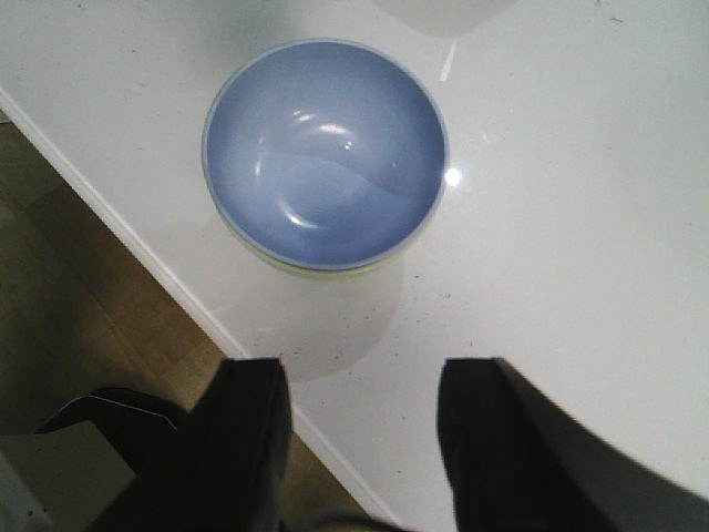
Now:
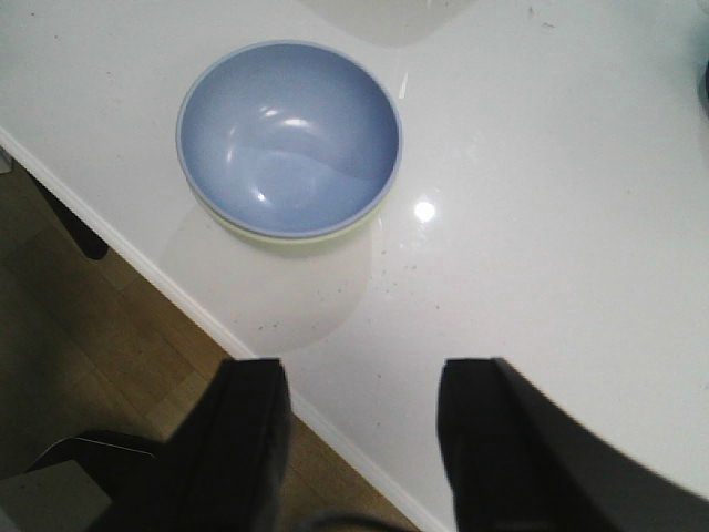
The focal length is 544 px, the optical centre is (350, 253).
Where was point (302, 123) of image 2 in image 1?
[339, 130]
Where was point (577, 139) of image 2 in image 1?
[640, 157]
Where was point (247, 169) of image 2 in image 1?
[276, 176]
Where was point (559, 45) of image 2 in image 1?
[628, 46]
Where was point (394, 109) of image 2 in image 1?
[443, 126]
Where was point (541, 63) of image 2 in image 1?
[605, 66]
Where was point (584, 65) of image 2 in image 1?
[654, 71]
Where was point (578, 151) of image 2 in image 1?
[640, 172]
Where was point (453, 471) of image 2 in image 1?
on the gripper
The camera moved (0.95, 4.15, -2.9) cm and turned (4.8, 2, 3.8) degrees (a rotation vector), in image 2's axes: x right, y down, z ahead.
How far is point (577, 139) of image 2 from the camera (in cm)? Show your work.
Match in image 1: (640, 157)
Lens distortion: small
Without the rotation = (640, 157) rotated by (-4.8, -2, -3.8) degrees = (607, 187)
Parallax in y = 187 − 139 = 48 px
Pixels from centre = 187 − 253 = -66 px
Depth = (focal length × move down − pixels from centre × move ahead) ÷ parallax = (544 × 4.15 − (-66) × (-2.9)) ÷ 48 = (2257.6 − 191.4) ÷ 48 = 2066.2 ÷ 48 = 43.0 cm
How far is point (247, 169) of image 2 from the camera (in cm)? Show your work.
Match in image 1: (276, 176)
Lens distortion: small
Without the rotation = (276, 176) rotated by (-4.8, -2, -3.8) degrees = (254, 227)
Parallax in y = 227 − 169 = 58 px
Pixels from centre = 227 − 253 = -26 px
Depth = (focal length × move down − pixels from centre × move ahead) ÷ parallax = (544 × 4.15 − (-26) × (-2.9)) ÷ 58 = (2257.6 − 75.4) ÷ 58 = 2182.2 ÷ 58 = 37.6 cm
